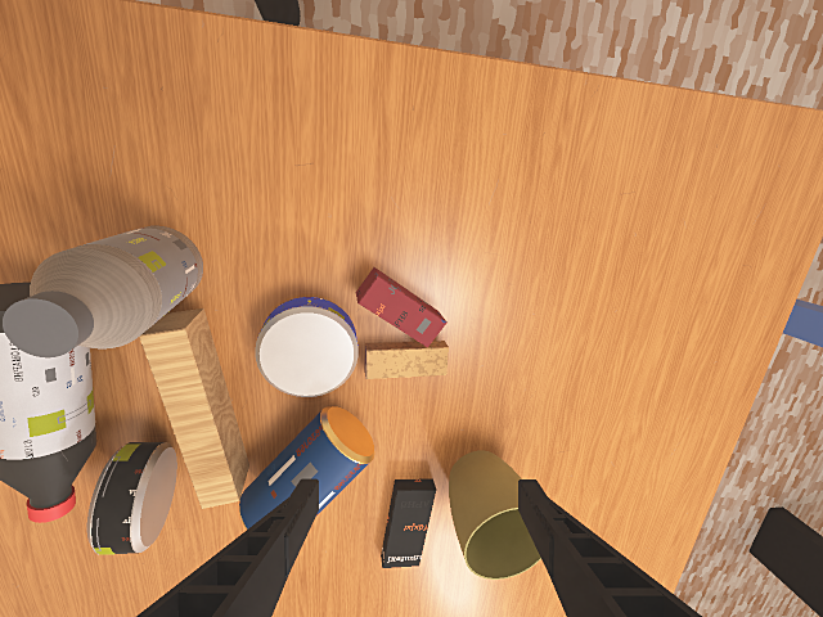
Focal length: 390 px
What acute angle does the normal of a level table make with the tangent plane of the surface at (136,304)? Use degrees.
32 deg
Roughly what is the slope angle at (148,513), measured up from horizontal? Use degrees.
90 deg
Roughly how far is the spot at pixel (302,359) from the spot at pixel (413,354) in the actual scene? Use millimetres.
101 millimetres
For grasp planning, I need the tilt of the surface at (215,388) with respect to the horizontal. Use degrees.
90 deg
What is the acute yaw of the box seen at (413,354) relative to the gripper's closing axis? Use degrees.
3 deg
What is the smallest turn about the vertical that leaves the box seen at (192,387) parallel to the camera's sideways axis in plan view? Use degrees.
85 deg
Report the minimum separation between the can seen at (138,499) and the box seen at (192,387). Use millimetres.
20 millimetres
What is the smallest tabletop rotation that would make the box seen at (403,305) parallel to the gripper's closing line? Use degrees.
38 deg
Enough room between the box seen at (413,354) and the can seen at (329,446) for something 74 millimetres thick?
no
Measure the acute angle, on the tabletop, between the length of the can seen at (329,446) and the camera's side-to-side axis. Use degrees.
45 deg
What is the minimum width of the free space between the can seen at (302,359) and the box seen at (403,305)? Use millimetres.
19 millimetres
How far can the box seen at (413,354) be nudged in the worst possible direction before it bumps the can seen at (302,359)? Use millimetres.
8 millimetres
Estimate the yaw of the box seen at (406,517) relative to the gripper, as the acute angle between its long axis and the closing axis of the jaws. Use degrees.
80 deg
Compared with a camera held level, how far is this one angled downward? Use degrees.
68 deg
